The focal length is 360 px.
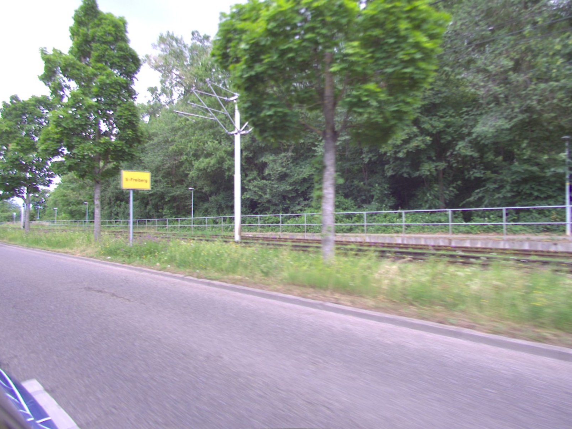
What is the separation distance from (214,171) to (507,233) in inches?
769

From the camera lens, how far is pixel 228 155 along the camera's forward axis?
28.8 m

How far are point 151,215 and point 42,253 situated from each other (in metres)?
25.7

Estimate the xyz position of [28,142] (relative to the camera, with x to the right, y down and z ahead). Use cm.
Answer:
(-1723, -471, 2436)

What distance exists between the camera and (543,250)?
12.4 metres

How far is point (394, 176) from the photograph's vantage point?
19.4 meters

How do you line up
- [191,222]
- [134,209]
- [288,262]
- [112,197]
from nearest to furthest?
[288,262], [191,222], [134,209], [112,197]

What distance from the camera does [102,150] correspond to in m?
15.2

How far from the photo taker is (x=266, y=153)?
2884cm

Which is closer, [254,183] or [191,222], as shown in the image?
[254,183]

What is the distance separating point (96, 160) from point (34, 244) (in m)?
6.97

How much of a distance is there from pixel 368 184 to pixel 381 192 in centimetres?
200

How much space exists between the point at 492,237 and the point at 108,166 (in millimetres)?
18445

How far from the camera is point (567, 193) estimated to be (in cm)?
1559

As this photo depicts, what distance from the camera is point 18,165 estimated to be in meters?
23.7

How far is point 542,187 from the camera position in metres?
15.8

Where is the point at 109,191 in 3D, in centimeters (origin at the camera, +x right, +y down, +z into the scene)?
(-2389, -298, 4899)

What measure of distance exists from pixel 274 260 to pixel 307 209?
18044mm

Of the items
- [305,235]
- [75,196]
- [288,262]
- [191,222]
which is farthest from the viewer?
[75,196]

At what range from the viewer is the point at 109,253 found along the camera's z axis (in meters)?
12.5

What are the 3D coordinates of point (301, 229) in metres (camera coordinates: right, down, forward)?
(1.05, 0.97, 24.13)

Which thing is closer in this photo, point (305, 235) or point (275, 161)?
point (305, 235)

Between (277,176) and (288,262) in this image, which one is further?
(277,176)
